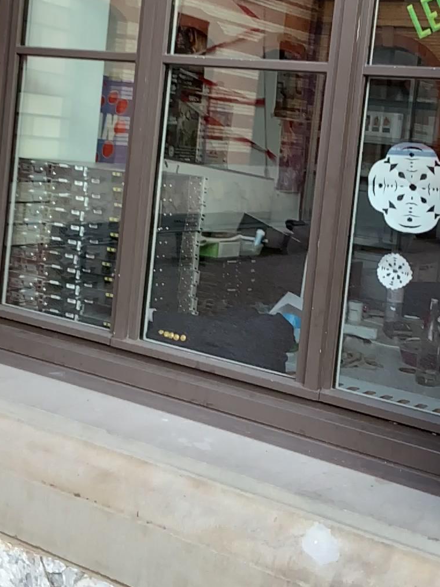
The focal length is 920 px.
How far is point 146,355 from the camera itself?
246 cm

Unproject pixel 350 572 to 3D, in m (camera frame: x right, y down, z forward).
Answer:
(0.25, 0.52, 1.81)

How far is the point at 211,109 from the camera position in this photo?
4450mm

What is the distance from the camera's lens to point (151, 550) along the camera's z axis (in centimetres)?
205

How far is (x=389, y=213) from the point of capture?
2.14m

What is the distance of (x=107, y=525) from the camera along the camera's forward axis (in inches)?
83.2

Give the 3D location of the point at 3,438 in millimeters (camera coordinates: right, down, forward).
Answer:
(-524, 347, 2317)

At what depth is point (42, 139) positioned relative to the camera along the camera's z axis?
3.05 metres

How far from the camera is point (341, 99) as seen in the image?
2104 mm

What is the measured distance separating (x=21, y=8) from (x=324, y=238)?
1212 mm

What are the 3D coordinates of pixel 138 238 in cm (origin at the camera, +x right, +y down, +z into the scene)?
(-22, -14, 244)

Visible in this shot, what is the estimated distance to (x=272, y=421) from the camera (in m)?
2.22

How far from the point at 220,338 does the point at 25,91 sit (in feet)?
3.73

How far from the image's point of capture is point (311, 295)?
7.14 ft
